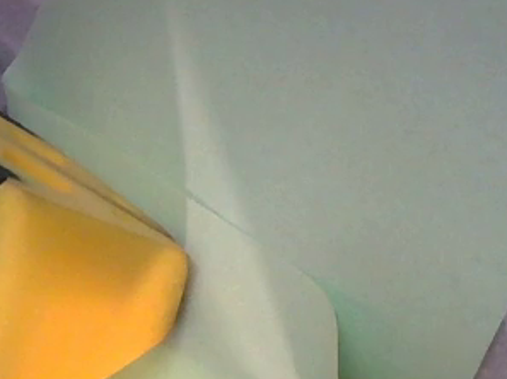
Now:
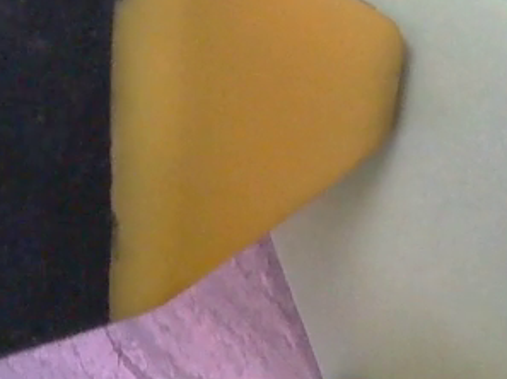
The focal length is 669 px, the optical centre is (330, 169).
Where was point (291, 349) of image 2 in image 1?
out of view
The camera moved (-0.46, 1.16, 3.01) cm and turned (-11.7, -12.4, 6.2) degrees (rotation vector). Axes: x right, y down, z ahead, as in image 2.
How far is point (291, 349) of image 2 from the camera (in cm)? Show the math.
In image 1: out of view, so can't triangulate
Depth ≈ 9.9 cm
